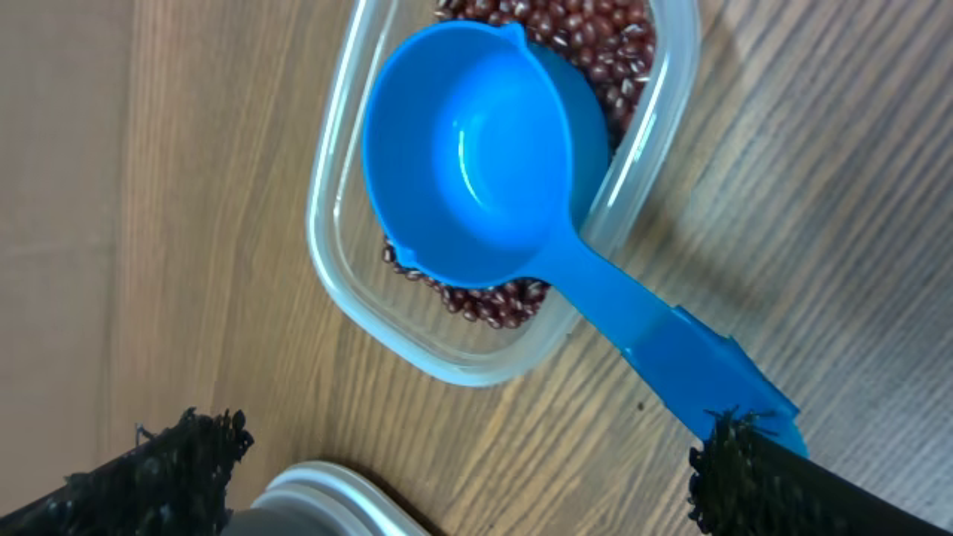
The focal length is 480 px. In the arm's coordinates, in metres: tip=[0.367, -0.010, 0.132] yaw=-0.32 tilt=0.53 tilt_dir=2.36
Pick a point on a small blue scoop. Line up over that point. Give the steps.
Small blue scoop: at (487, 143)
Going straight down, the gripper lands at: (580, 328)
Offset right in the picture: about -0.052 m
Offset up in the picture: about 0.063 m
Picture right, in the arm's axes = (cos(yaw), sin(yaw)) = (cos(-0.32), sin(-0.32)) = (0.949, -0.315)
Picture up, in the arm's axes = (-sin(yaw), cos(yaw)) = (0.315, 0.949)
Move = offset right * picture right + offset up * picture up = -0.052 * (0.949, -0.315) + 0.063 * (0.315, 0.949) = (-0.030, 0.076) m
Target = tip + move = (0.367, -0.010) + (-0.030, 0.076) = (0.337, 0.066) m
Distance to move = sqrt((-0.030)^2 + 0.076^2) = 0.082 m
Lined up to begin with (within 0.02 m)? 0.082 >= 0.02, so no
